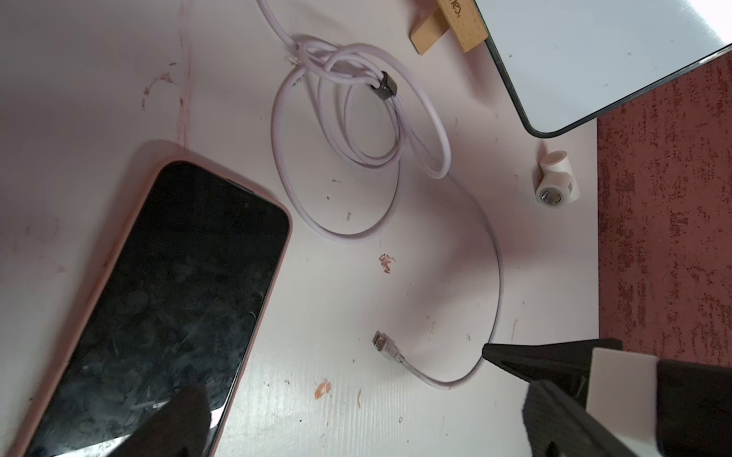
From the viewpoint of this photo, the point at <353, 87> is 22 centimeters away.
The camera sees the point at <113, 56> at a depth of 15 centimeters.
In this image, the depth of the point at <640, 420> is roughly 12 centimeters.
From the viewpoint of this photo, the point at <403, 295> is 28 centimeters away.
